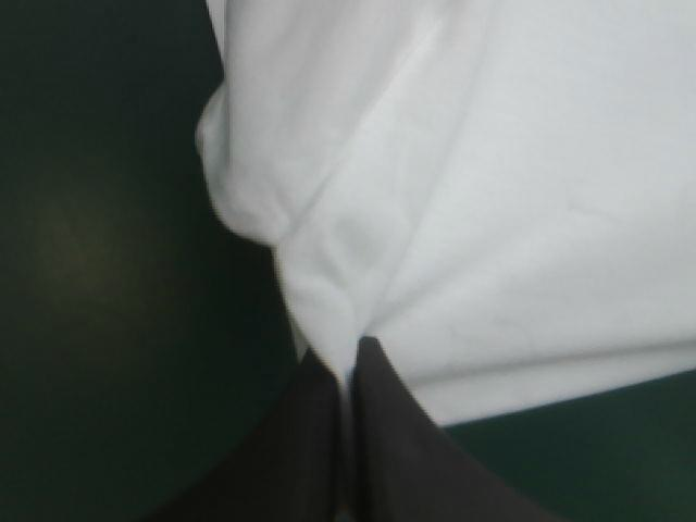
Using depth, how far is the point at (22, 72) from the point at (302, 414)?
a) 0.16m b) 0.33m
a) 0.16m

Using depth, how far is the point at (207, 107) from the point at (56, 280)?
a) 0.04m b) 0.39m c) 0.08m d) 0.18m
c) 0.08m

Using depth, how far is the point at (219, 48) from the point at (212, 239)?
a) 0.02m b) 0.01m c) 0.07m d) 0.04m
c) 0.07m

